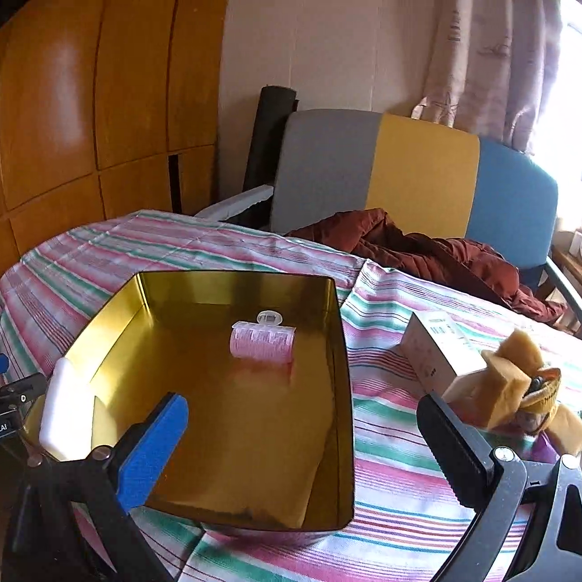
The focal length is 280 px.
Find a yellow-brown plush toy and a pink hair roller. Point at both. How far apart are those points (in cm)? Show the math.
Yellow-brown plush toy: pixel (523, 385), depth ≈ 19.2 cm
Pink hair roller: pixel (263, 343), depth ≈ 27.3 cm
Difference across the image ≈ 25.0 cm
Depth difference = 27.3 - 19.2 = 8.1 cm
Straight-line distance = sqrt(difference across the image^2 + depth difference^2) = sqrt(25.0^2 + 8.1^2) = 26.3 cm
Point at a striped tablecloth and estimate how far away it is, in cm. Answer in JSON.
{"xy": [393, 448], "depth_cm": 21.4}
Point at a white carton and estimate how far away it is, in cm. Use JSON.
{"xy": [438, 354], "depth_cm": 25.1}
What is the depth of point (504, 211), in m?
0.739
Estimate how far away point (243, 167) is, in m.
1.329
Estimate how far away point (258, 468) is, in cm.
19.9
